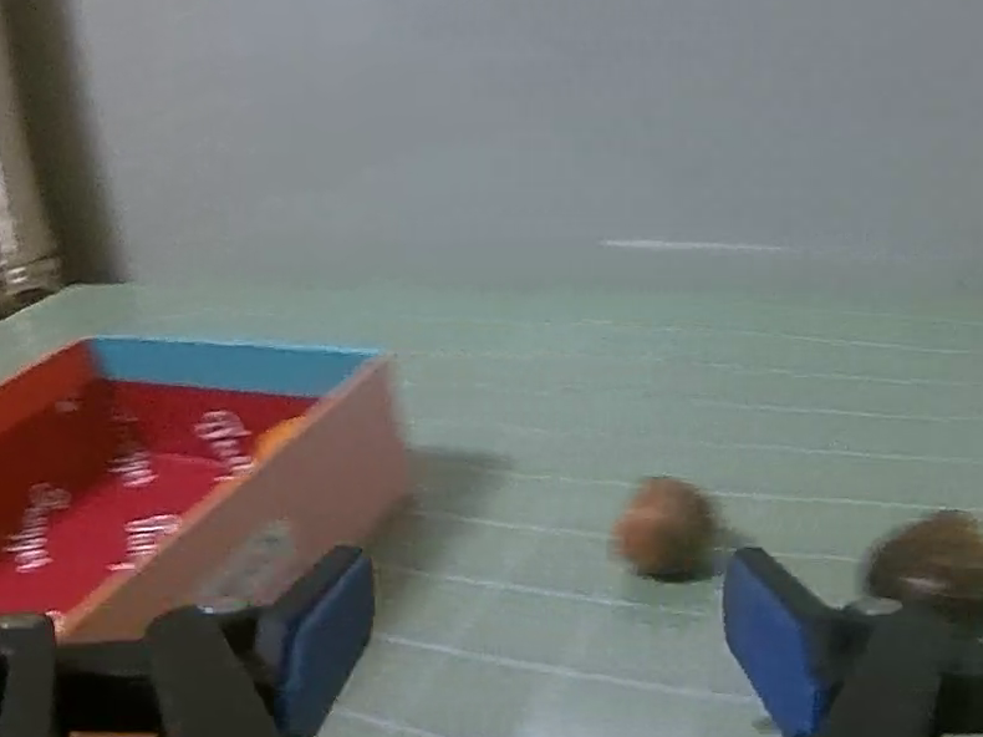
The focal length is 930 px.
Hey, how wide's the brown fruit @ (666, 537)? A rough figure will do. I'd say 3 centimetres.
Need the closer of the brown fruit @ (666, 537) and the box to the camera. the brown fruit
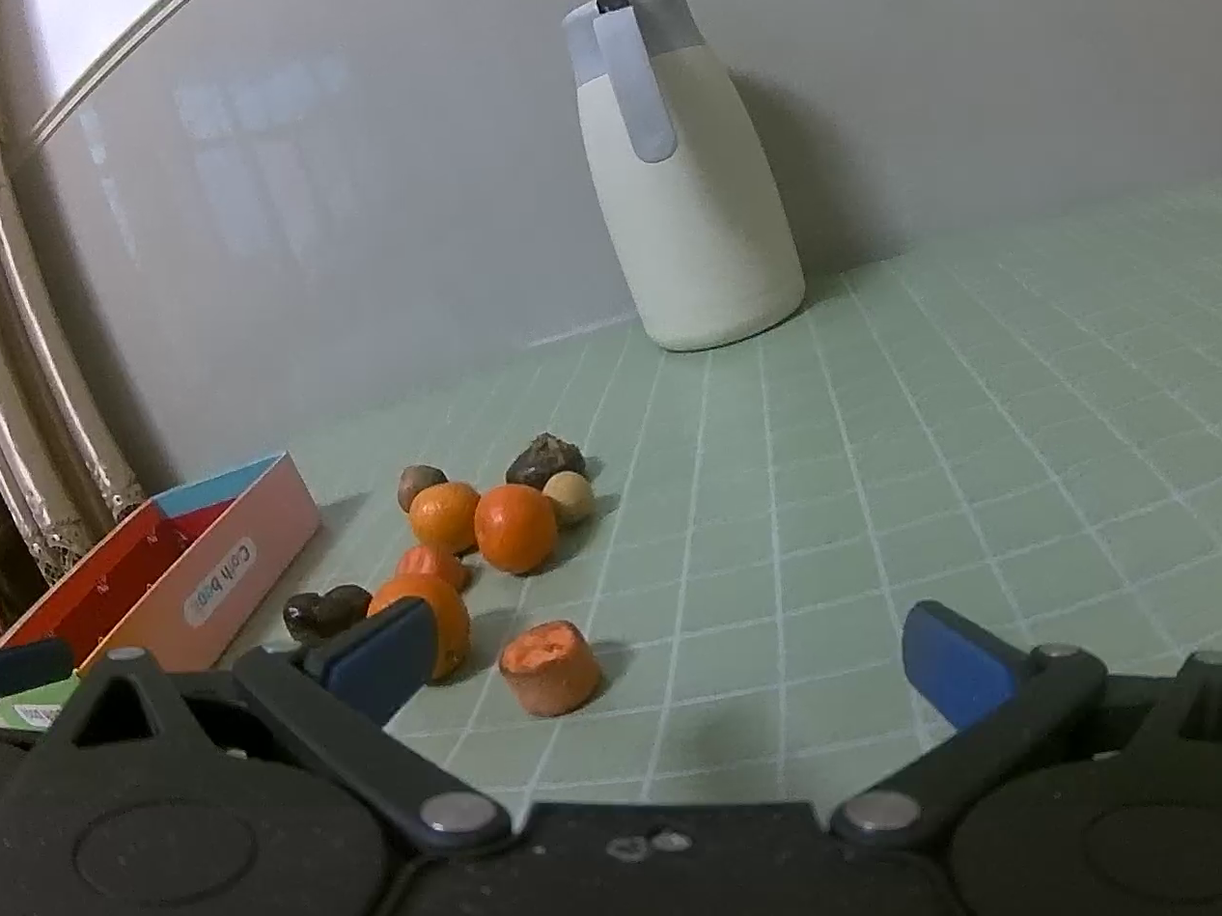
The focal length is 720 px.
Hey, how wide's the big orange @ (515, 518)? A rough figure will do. I'd say 4 centimetres.
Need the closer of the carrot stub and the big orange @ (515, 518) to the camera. the carrot stub
